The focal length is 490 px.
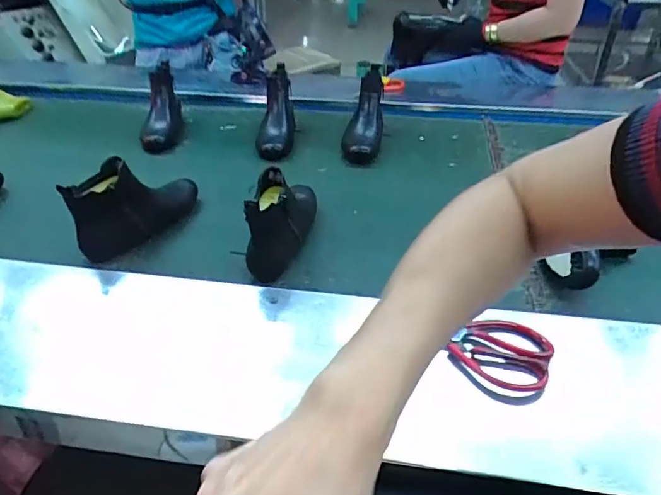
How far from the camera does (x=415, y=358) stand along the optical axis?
0.25 meters

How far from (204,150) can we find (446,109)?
637mm

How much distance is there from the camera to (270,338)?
617mm

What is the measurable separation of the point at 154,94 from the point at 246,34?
0.34 metres

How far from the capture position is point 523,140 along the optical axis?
45.26 inches

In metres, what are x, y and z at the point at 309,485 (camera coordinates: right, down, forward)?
(-0.009, 0.105, 0.214)

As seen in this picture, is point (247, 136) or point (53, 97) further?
point (53, 97)

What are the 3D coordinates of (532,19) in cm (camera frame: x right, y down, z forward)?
(52.2, -59.1, 126.0)

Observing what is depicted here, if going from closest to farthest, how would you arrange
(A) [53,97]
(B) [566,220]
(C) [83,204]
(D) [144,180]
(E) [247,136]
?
1. (B) [566,220]
2. (C) [83,204]
3. (D) [144,180]
4. (E) [247,136]
5. (A) [53,97]

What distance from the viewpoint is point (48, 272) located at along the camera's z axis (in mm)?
696

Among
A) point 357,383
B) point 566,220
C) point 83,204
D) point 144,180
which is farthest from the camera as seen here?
point 144,180

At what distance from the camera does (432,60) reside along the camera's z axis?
1.49 meters

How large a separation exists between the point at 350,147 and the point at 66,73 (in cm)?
138.9

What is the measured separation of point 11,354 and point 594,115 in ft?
4.43

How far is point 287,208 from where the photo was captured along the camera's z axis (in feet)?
2.29

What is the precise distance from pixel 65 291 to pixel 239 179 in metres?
0.41

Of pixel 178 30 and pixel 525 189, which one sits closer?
pixel 525 189

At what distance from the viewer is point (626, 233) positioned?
11.60 inches

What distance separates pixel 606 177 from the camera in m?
0.30

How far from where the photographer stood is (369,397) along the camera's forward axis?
23.6 centimetres

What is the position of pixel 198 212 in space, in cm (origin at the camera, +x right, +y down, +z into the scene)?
(-24.2, -6.4, 89.5)

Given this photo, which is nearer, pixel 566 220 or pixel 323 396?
pixel 323 396

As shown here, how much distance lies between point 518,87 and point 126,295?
1.21 m
